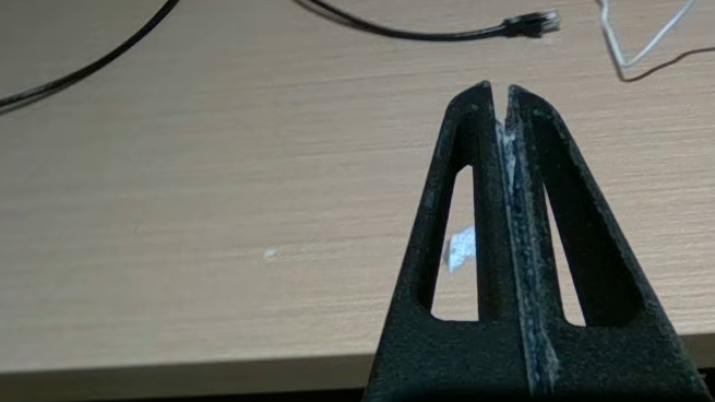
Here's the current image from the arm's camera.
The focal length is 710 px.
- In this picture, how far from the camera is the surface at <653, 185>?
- 38.1 cm
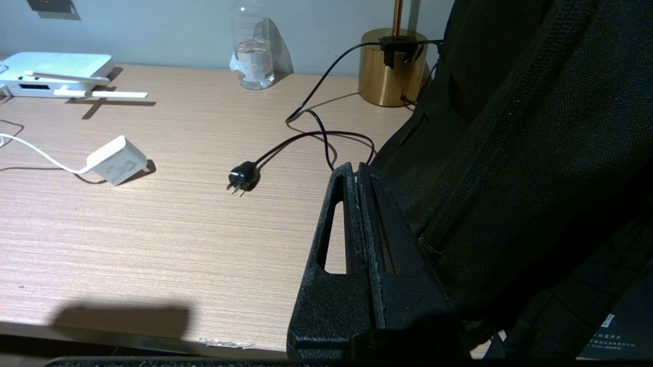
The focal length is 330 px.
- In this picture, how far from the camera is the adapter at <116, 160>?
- 41.8 cm
